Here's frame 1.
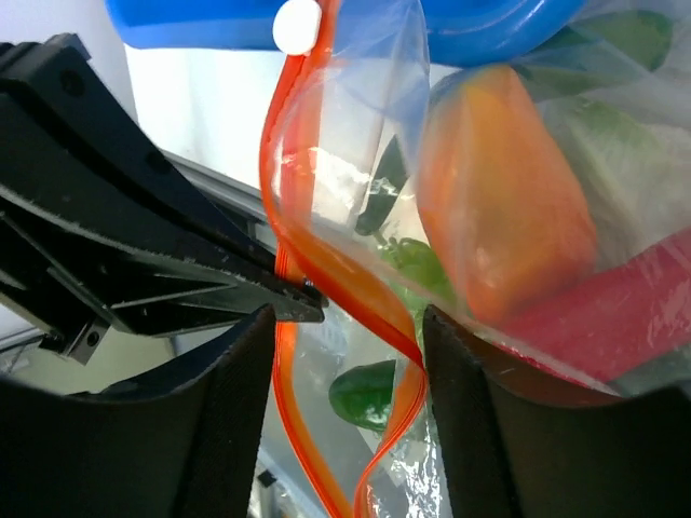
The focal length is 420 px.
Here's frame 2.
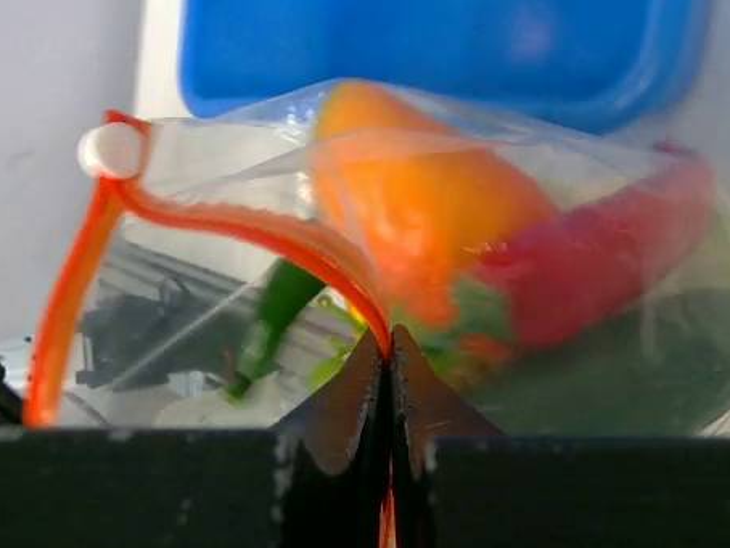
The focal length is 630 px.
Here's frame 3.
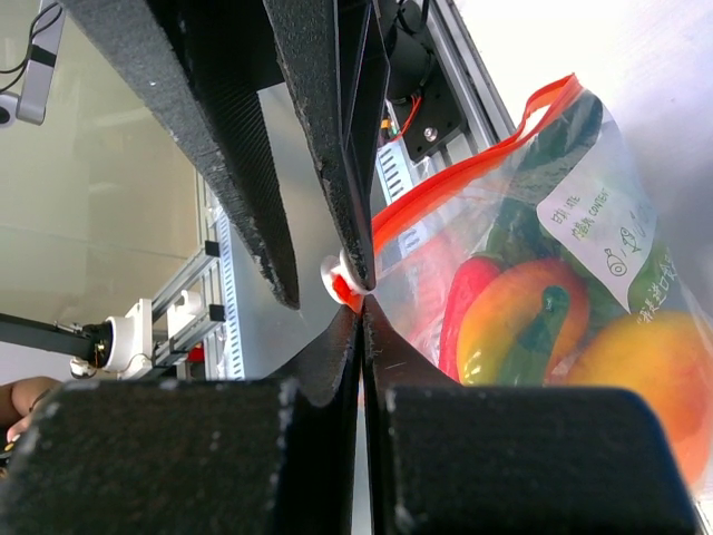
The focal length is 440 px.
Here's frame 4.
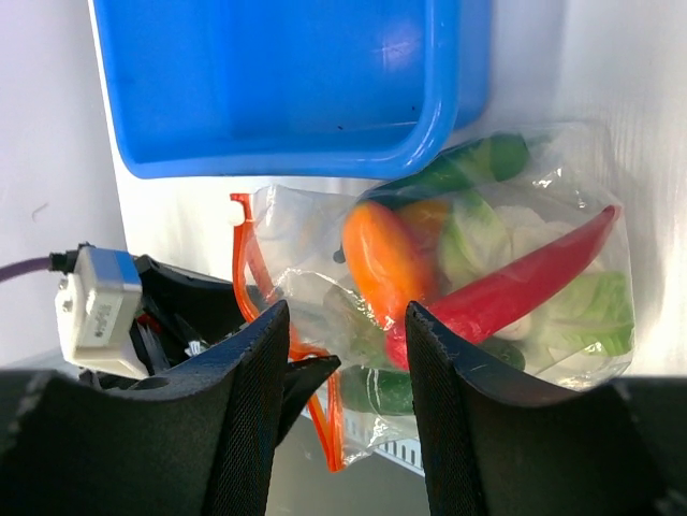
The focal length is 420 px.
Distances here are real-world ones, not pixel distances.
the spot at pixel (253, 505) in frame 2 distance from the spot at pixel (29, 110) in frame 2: 895 mm
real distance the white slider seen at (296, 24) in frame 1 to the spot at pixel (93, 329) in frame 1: 138 mm
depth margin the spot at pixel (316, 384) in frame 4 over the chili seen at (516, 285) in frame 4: 78 mm
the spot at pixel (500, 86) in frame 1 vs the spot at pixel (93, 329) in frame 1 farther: the spot at pixel (93, 329) in frame 1
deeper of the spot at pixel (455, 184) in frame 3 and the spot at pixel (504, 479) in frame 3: the spot at pixel (455, 184) in frame 3
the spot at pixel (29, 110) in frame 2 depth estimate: 783 mm
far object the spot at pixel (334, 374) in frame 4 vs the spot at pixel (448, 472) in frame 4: the spot at pixel (334, 374) in frame 4
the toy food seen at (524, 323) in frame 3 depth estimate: 206 mm
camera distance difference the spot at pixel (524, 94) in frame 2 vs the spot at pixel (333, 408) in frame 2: 337 mm
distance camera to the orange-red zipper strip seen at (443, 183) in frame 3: 202 mm
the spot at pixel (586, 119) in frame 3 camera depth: 237 mm
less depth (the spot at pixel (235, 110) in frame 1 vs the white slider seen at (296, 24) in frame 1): the white slider seen at (296, 24) in frame 1
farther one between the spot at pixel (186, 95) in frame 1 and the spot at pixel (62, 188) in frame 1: the spot at pixel (186, 95) in frame 1
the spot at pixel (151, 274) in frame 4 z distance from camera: 285 mm
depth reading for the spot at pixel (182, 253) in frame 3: 897 mm
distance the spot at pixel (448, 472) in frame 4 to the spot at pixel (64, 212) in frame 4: 873 mm
